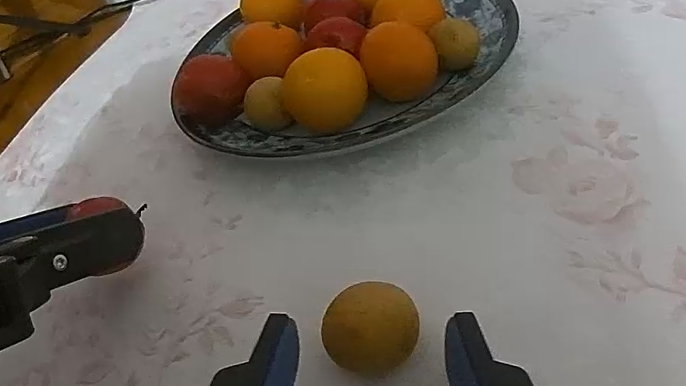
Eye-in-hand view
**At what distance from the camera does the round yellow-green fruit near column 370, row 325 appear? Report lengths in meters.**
0.121 m

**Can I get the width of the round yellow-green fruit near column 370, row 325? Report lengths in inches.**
1.0 in

